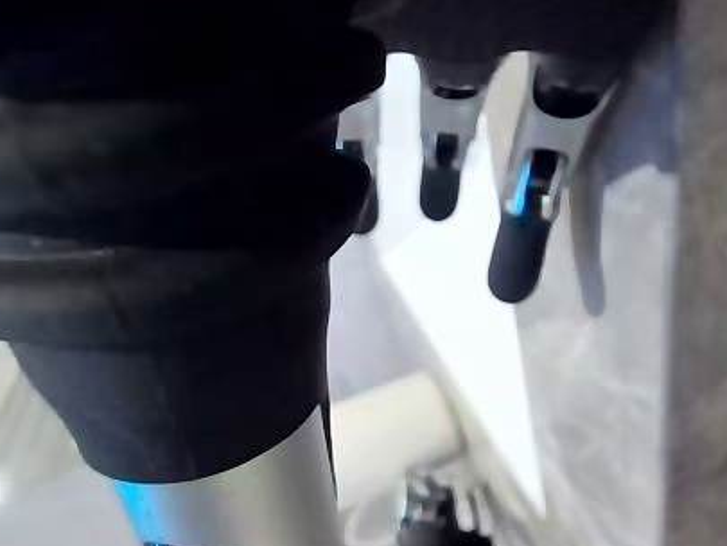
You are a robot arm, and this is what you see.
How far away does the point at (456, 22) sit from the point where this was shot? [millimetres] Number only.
93

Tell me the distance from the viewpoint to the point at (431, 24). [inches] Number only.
4

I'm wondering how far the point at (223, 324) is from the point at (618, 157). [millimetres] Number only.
113

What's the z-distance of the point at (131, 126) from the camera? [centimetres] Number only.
4

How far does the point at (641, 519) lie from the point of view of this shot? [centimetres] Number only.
19

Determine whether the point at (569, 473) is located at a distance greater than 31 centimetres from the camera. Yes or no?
No.

